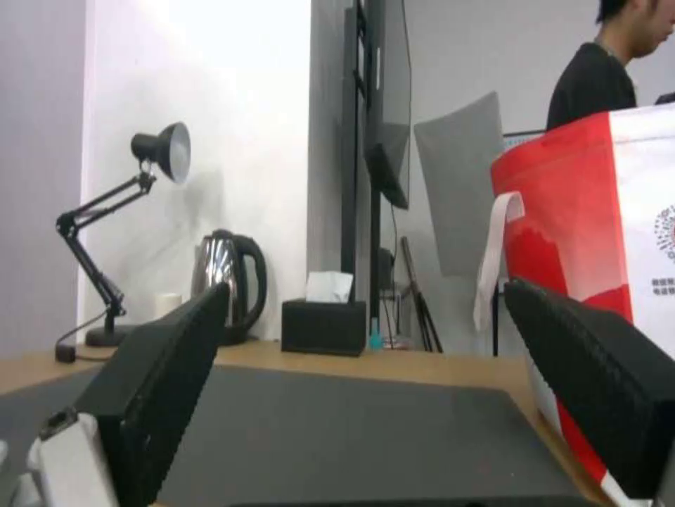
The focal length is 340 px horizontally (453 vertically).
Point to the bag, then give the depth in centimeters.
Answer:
(583,210), 31.3 centimeters

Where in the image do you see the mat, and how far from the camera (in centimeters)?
(337, 429), 43.2 centimeters

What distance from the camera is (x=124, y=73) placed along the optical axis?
44.59 inches

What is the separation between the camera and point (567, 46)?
9.164 feet

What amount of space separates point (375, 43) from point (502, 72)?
2587 mm

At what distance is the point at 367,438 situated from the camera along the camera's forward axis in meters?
0.413

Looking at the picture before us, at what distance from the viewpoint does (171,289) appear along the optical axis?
108.7 cm

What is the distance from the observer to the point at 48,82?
106.0cm

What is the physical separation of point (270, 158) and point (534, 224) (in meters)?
0.778

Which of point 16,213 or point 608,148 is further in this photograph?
point 16,213

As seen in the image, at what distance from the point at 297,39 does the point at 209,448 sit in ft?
2.824

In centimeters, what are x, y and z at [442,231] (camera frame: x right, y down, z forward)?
(57.2, -10.7, 191.8)

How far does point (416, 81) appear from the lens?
3168 millimetres

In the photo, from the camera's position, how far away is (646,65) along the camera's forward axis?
2.426 m

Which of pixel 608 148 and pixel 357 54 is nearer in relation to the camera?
pixel 608 148

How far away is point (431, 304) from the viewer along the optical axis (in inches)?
121.09

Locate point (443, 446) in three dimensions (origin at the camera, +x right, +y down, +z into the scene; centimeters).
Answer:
(12.0, 16.4, 39.8)

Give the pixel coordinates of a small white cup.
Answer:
(166, 302)

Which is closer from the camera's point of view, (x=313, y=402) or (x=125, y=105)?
(x=313, y=402)

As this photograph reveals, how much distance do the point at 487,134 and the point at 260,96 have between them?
1.033 m

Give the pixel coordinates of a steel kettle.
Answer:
(233, 284)
